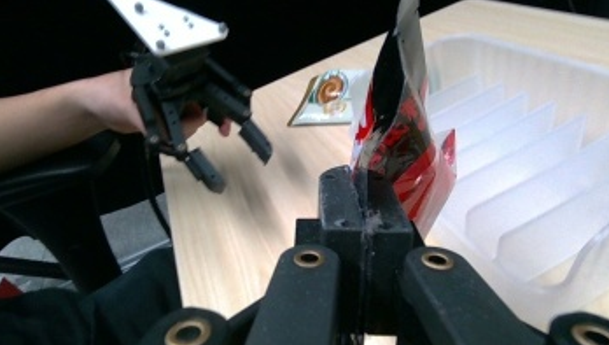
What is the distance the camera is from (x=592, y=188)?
21.6 centimetres

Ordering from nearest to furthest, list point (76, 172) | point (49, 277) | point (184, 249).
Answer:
point (184, 249), point (76, 172), point (49, 277)

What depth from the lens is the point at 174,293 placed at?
38.9 cm

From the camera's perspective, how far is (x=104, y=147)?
45.9cm

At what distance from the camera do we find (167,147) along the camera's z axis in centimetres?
31.8

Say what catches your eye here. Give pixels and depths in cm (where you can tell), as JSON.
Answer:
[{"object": "green food pouch", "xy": [328, 91], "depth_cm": 50.7}, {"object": "clear plastic container", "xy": [557, 158]}]

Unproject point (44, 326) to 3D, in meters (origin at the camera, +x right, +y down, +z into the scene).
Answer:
(-0.234, 0.139, 0.347)

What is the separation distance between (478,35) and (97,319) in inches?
17.38

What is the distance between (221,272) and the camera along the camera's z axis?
33.2 cm

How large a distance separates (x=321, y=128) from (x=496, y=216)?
0.871 ft

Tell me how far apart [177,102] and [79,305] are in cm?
23.1

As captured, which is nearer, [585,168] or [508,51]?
[585,168]

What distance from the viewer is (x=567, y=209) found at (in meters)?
0.215

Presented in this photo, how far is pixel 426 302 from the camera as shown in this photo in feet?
0.196

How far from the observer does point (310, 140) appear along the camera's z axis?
1.491ft

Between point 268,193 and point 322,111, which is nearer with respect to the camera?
point 268,193

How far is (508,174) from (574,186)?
4.4 cm

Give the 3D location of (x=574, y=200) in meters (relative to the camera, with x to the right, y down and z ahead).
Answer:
(0.155, 0.016, 0.213)
